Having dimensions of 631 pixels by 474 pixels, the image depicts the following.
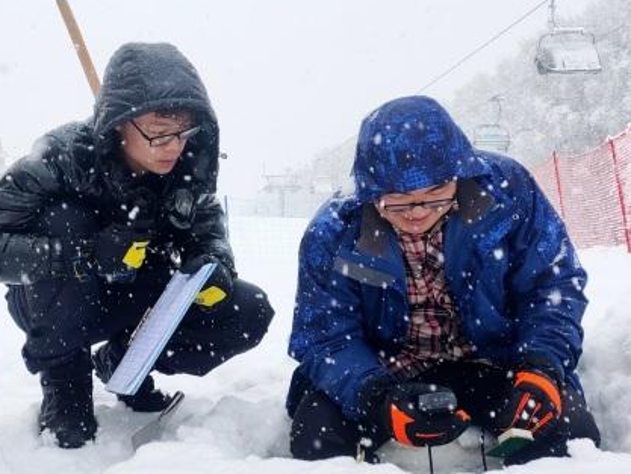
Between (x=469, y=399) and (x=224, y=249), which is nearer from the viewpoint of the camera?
(x=469, y=399)

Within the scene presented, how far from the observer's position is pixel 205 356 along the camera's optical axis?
263 centimetres

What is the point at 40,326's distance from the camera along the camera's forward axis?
2313 millimetres

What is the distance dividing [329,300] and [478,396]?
56 cm

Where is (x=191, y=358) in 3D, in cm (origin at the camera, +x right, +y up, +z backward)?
(-49, -48, -263)

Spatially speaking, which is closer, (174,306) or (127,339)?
(174,306)

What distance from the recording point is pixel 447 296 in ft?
7.30

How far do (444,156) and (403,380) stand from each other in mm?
734

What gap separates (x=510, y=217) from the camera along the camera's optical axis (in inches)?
83.9

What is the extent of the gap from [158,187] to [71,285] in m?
0.48

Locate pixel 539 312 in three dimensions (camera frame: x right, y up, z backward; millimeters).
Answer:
(676, -229, -2128)

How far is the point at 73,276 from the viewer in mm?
2287

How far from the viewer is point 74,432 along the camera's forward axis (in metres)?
2.26

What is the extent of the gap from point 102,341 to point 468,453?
4.65ft

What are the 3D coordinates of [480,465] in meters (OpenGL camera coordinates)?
(0.48, -0.68, -2.06)

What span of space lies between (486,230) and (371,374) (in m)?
0.56

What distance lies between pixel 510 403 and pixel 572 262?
0.60 m

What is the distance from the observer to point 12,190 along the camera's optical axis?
227cm

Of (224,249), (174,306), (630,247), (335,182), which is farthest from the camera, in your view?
(335,182)

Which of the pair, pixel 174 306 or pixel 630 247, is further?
pixel 630 247

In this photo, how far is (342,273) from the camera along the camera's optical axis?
2.11m

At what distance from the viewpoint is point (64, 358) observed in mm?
2334

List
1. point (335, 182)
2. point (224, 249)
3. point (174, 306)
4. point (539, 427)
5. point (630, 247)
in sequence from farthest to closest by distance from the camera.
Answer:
point (335, 182)
point (630, 247)
point (224, 249)
point (174, 306)
point (539, 427)
